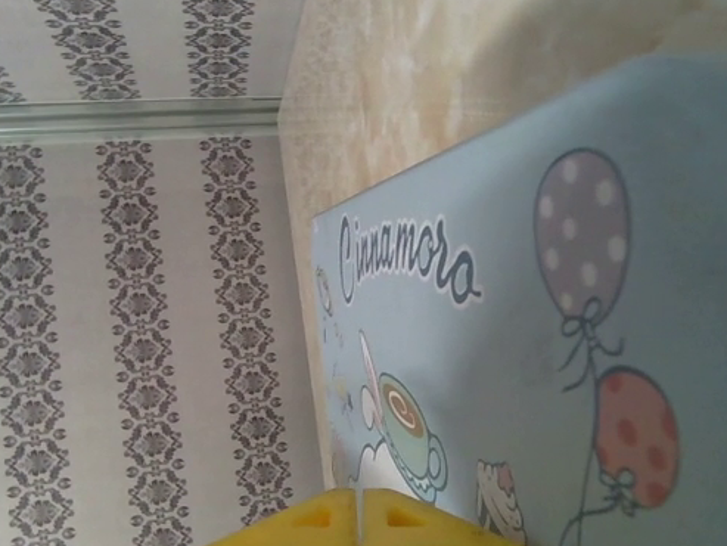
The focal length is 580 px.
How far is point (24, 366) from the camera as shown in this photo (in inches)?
27.52

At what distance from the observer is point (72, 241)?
739mm

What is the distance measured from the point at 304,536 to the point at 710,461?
4.8 centimetres

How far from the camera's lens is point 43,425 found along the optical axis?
0.69 meters

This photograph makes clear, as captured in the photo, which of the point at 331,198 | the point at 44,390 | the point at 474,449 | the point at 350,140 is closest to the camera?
the point at 474,449

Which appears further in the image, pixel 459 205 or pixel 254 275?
pixel 254 275

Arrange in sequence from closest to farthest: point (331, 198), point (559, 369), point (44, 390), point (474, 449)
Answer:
point (559, 369)
point (474, 449)
point (331, 198)
point (44, 390)

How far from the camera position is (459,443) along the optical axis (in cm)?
9.5

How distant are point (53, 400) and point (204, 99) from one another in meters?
0.43

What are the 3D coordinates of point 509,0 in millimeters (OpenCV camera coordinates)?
(51, -94, 205)

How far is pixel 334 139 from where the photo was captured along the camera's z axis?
18.79 inches

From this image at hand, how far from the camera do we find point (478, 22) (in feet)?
0.75

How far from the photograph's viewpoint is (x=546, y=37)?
187 mm

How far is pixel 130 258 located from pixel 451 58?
610 mm

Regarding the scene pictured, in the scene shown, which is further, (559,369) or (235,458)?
(235,458)

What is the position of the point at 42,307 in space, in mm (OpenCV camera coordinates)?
(-402, 43, 716)

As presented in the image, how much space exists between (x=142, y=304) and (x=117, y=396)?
0.393 ft

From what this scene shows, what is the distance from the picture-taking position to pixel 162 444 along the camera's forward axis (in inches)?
28.49

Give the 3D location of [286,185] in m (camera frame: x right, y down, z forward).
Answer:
(-0.098, -0.112, 0.751)

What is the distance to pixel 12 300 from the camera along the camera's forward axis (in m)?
0.71

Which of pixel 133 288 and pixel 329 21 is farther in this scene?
pixel 133 288

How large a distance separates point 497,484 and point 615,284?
39 millimetres

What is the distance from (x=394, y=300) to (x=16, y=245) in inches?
29.27
